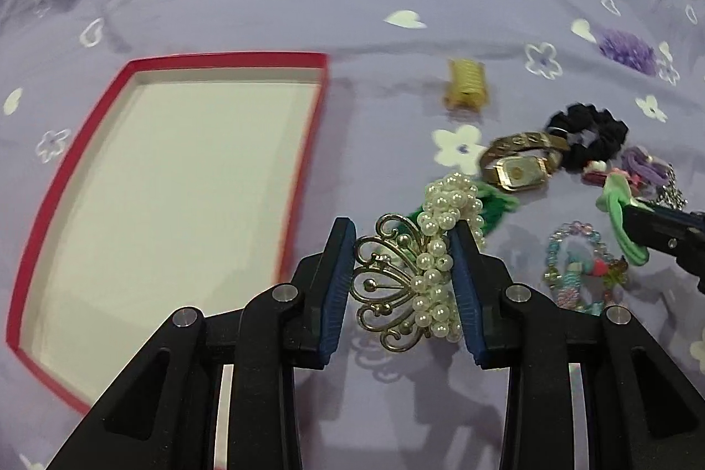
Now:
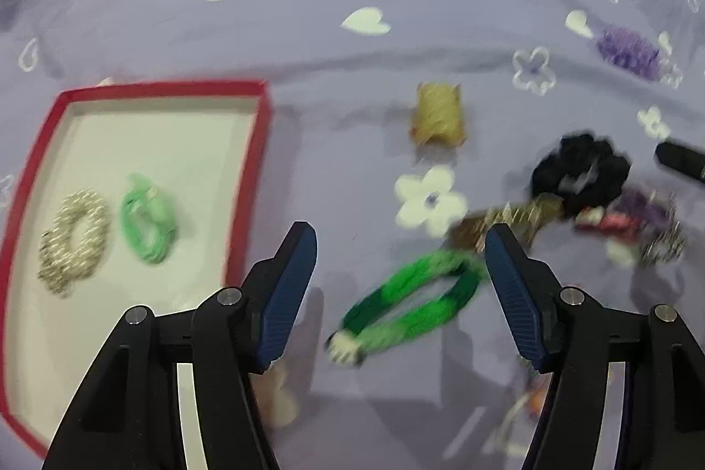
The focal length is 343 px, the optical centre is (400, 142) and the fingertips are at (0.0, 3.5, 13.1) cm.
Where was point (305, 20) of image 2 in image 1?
[354, 17]
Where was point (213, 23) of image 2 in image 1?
[274, 15]
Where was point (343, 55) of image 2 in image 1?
[387, 42]
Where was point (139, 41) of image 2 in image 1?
[205, 26]
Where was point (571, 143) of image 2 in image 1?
[576, 108]
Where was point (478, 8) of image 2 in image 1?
[496, 14]
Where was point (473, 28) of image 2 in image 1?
[492, 28]
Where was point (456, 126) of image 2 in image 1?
[482, 91]
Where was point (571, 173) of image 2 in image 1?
[576, 130]
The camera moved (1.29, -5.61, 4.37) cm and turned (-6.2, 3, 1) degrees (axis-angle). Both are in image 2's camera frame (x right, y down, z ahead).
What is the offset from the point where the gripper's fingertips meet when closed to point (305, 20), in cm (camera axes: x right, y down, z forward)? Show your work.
Match in image 1: (354, 17)
Lens distortion: small
With the camera's turn undone = (354, 17) rotated by (6.2, -3, -1) degrees = (330, -27)
Disparity in y = -27 - 20 = -47 px
Pixels from centre = -27 - 142 = -169 px
Depth = (focal length * move down - pixels from centre * move ahead) / disparity = (343 * (-5.61) - (-169) * 4.37) / (-47) = (-1924.23 - (-738.53)) / (-47) = -1185.7 / (-47) = 25.2 cm
Right of the camera ≈ -7.5 cm
Down from the camera ≈ -9.6 cm
From the fingertips = (right, down, depth) - fingertips = (-7.5, -9.6, 25.2) - (0.0, 3.5, 13.1) = (-7.5, -13.1, 12.1) cm
Between the fingers? no
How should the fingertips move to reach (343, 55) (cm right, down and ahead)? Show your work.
Match in image 1: (387, 42)
Lens distortion: small
With the camera's turn undone = (387, 42) rotated by (6.2, -3, -1) degrees = (366, 0)
Disparity in y = 0 - 55 = -55 px
Pixels from centre = 0 - 142 = -142 px
Depth = (focal length * move down - pixels from centre * move ahead) / disparity = (343 * (-5.61) - (-142) * 4.37) / (-55) = (-1924.23 - (-620.54)) / (-55) = -1303.69 / (-55) = 23.7 cm
Right of the camera ≈ -4.0 cm
Down from the camera ≈ -6.2 cm
From the fingertips = (right, down, depth) - fingertips = (-4.0, -6.2, 23.7) - (0.0, 3.5, 13.1) = (-4.0, -9.7, 10.6) cm
Between the fingers? no
